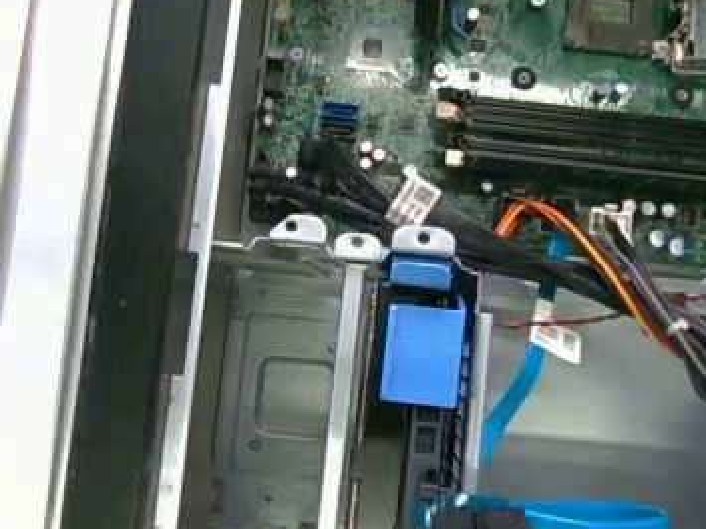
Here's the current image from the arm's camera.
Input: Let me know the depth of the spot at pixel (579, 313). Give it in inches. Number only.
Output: 13
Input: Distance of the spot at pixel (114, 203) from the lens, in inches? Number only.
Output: 8
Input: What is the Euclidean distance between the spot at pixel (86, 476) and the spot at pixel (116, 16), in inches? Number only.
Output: 10
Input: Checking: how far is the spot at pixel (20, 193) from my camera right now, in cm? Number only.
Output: 39
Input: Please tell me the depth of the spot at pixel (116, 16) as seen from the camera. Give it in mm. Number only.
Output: 394
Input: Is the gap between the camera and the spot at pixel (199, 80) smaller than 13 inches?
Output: Yes.
